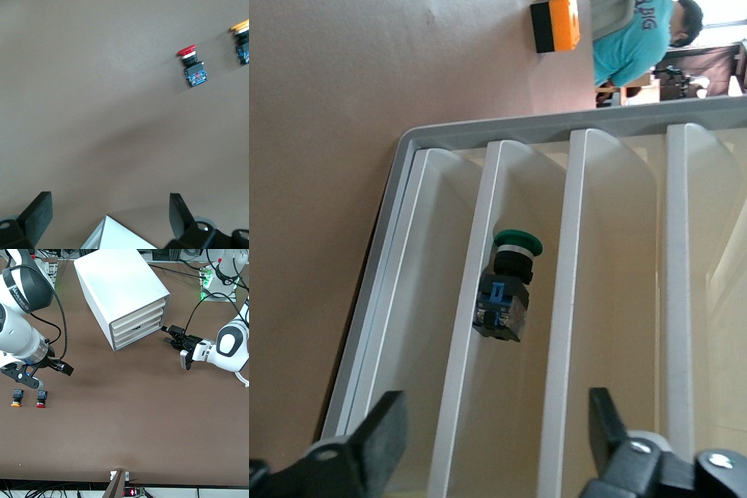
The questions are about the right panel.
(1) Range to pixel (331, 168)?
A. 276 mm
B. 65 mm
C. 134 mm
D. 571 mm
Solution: A.
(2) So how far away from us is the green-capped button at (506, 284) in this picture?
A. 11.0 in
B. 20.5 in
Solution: A.
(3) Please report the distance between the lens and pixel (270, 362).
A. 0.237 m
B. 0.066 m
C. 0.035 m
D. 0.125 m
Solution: A.
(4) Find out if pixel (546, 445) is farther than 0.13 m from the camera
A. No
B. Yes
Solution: B.
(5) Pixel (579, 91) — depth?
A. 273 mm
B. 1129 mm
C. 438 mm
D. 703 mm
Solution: B.
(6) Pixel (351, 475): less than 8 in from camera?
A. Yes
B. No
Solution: A.
